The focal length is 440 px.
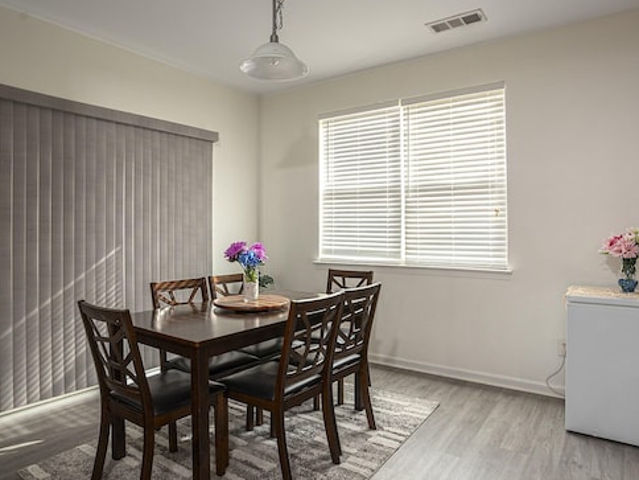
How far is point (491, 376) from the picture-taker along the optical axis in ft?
11.7

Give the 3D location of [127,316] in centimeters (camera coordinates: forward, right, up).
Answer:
(175, -77, -31)

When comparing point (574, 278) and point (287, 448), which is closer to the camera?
point (287, 448)

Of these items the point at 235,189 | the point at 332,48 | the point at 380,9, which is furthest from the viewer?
the point at 235,189

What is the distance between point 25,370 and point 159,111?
7.44ft

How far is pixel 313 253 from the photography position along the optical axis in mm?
4577

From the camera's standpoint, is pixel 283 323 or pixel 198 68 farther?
pixel 198 68

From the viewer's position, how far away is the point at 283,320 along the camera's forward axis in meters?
2.31

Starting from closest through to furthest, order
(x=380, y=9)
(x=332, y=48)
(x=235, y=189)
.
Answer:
(x=380, y=9) < (x=332, y=48) < (x=235, y=189)

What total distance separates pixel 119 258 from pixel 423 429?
258cm

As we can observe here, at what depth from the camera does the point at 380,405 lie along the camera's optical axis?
3132mm

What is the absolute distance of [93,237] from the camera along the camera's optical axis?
3.35 m

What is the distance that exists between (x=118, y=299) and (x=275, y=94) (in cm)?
268

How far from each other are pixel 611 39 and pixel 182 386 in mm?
3537

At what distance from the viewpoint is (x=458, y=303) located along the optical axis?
12.1 ft

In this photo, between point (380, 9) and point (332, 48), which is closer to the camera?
point (380, 9)

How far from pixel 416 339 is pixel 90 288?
8.88ft

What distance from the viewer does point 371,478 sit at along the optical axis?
2.21 m

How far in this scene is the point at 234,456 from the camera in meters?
2.38

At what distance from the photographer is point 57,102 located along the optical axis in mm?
3096

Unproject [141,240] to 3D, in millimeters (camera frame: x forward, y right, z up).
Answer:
(3671, -1486, -1)

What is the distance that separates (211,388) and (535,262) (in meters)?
2.55

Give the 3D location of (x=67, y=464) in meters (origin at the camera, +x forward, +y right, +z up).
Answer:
(2.29, -1.32, -1.18)
